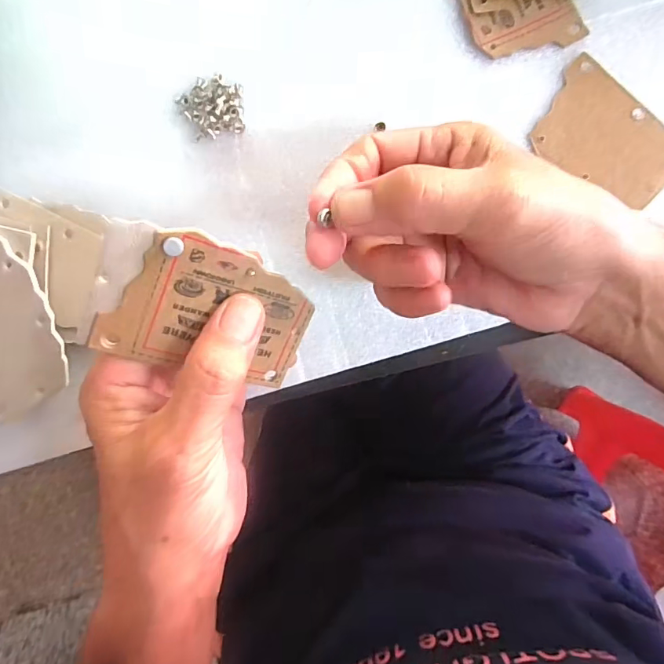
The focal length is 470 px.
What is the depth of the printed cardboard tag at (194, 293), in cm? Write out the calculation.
Edge pixels: (96, 315), (284, 379)
Real size ≈ 7.8 cm
Size in pixels = √((284 − 96)² + (379 − 315)²) = 199 px
Distance from the camera = focal length × real size / size in pixels = 470 × 7.8 / 199 = 18.4 cm
